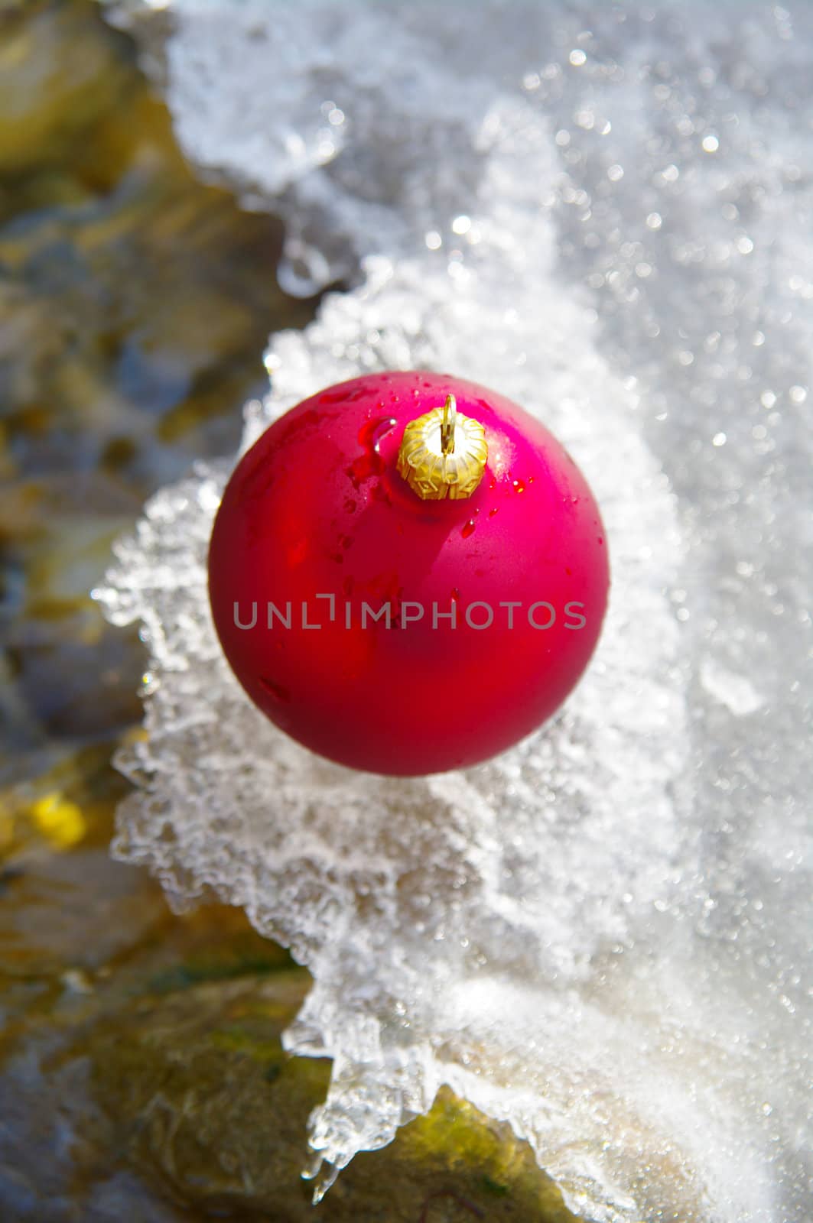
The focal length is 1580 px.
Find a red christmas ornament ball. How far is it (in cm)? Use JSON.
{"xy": [407, 572], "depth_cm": 23.5}
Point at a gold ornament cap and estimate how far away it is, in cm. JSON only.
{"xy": [443, 454], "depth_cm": 22.6}
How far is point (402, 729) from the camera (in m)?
0.25
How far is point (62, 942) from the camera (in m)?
0.32
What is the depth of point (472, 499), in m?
0.23
